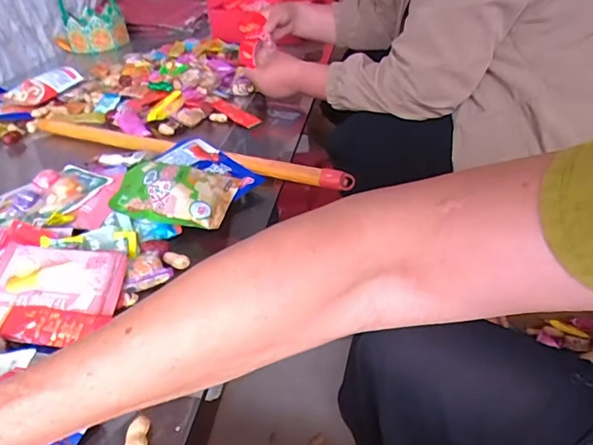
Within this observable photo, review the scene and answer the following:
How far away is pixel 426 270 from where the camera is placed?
241 mm

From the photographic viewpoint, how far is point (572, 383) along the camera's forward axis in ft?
1.32

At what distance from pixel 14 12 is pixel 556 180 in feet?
4.51

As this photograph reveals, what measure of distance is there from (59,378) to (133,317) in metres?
0.05

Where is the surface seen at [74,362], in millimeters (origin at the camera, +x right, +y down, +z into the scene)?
(-115, 72, 244)

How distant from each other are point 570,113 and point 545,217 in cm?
67.2

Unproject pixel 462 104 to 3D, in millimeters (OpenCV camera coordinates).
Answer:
(255, -183, 726)

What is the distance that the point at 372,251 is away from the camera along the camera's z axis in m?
0.25

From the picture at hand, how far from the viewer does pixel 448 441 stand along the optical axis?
0.48 metres

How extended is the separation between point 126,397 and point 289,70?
700 mm

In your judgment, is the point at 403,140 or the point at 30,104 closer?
the point at 403,140

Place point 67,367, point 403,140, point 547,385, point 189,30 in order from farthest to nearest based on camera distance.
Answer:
point 189,30
point 403,140
point 547,385
point 67,367

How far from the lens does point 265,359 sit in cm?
27.1

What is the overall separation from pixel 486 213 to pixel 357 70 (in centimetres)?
60.6

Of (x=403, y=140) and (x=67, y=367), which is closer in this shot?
(x=67, y=367)

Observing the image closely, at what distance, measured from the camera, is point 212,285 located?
0.25m

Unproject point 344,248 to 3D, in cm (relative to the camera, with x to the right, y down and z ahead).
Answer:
(2.5, 1.4, 24.7)

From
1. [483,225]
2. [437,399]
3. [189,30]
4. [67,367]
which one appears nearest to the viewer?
[483,225]

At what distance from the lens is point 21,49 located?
1.23 meters

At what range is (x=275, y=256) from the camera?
25.0 centimetres

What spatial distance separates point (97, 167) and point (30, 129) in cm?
29.6

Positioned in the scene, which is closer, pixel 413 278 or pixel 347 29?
pixel 413 278

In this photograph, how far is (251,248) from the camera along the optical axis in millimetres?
254
